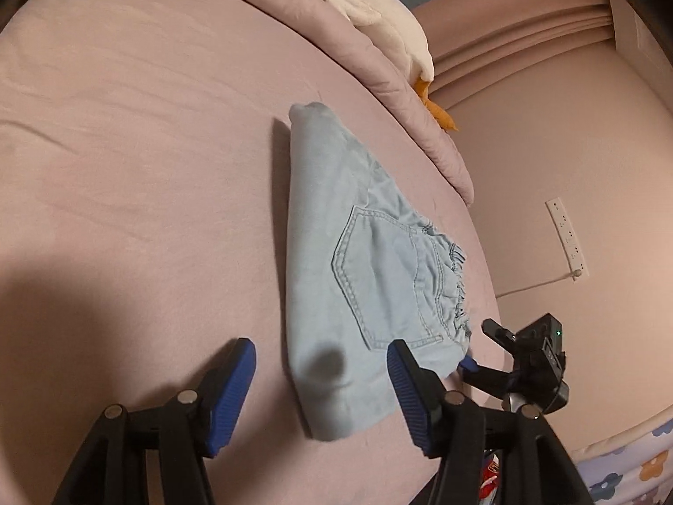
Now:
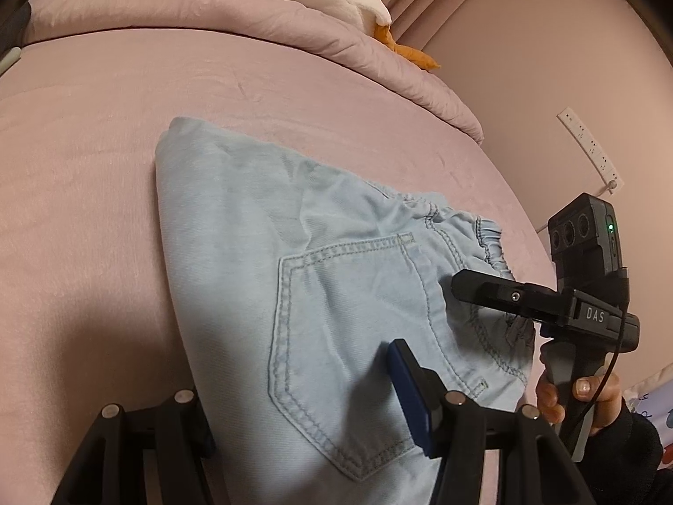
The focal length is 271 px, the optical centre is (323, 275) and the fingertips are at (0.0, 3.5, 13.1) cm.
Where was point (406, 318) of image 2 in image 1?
[405, 273]
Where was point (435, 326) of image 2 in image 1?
[417, 289]
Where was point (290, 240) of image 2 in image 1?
[360, 199]
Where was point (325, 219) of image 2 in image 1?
[377, 197]
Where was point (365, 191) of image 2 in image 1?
[398, 193]
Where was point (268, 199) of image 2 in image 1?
[357, 173]
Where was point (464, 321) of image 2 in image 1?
[433, 297]
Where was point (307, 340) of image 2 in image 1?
[358, 250]
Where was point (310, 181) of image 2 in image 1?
[374, 174]
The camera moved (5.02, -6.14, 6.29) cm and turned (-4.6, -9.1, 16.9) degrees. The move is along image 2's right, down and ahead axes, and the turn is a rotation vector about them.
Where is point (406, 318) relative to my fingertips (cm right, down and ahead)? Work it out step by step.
Same point in image 1: (405, 273)
Lens distortion: small
Without the rotation = (405, 273) rotated by (4.6, 9.1, -16.9) degrees = (447, 219)
Parallax in y = 219 - 318 = -99 px
Pixels from centre = 219 - 275 = -56 px
Depth = (focal length * move down - pixels from centre * move ahead) / parallax = (271 * (-6.14) - (-56) * 6.29) / (-99) = (-1663.94 - (-352.24)) / (-99) = -1311.7 / (-99) = 13.2 cm
Right of the camera ≈ 4.2 cm
Down from the camera ≈ 2.2 cm
Offset = (right, down, depth) - fingertips = (4.2, 2.2, 13.2) - (0.0, 3.5, 13.1) = (4.2, -1.3, 0.1) cm
Between the fingers? maybe
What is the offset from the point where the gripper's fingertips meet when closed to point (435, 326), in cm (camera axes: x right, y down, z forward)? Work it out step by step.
Same point in image 1: (417, 289)
Lens distortion: small
Without the rotation = (417, 289) rotated by (4.6, 9.1, -16.9) degrees = (465, 231)
Parallax in y = 231 - 326 = -95 px
Pixels from centre = 231 - 275 = -44 px
Depth = (focal length * move down - pixels from centre * move ahead) / parallax = (271 * (-6.14) - (-44) * 6.29) / (-95) = (-1663.94 - (-276.76)) / (-95) = -1387.18 / (-95) = 14.6 cm
Right of the camera ≈ 6.4 cm
Down from the camera ≈ 3.0 cm
Offset = (right, down, depth) - fingertips = (6.4, 3.0, 14.6) - (0.0, 3.5, 13.1) = (6.4, -0.5, 1.5) cm
Between the fingers? no
